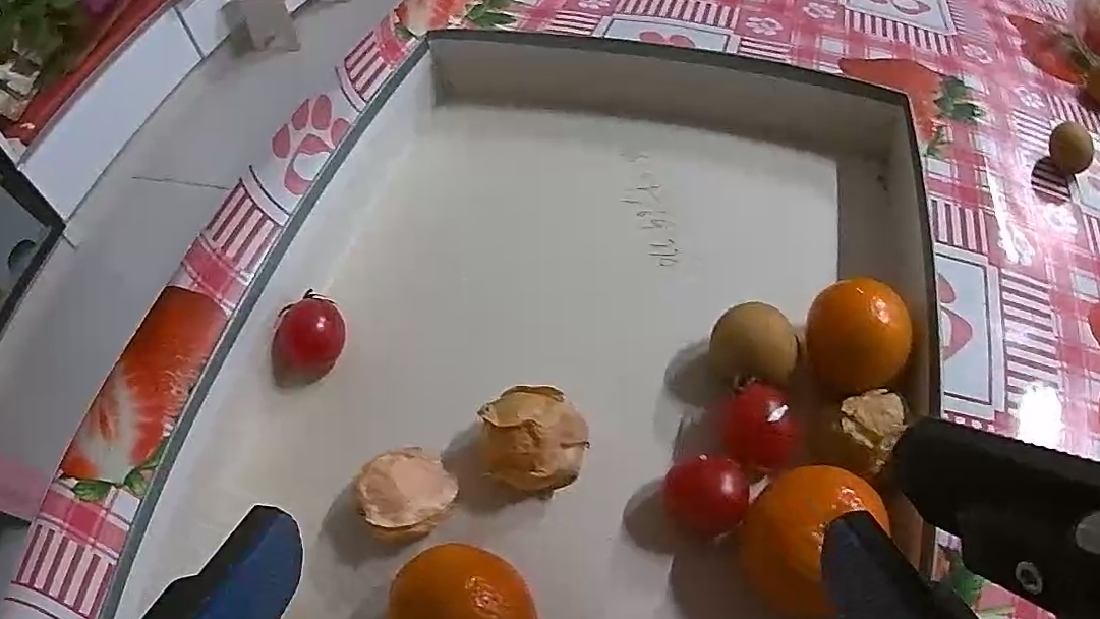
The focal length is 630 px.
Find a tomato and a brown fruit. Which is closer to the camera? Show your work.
Tomato: at (706, 492), depth ≈ 15.5 cm
Brown fruit: at (1068, 143), depth ≈ 21.1 cm
Comparison: 15.5 < 21.1
Closer to the camera: tomato
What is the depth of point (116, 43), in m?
1.04
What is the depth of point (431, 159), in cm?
25.7
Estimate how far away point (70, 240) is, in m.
1.09
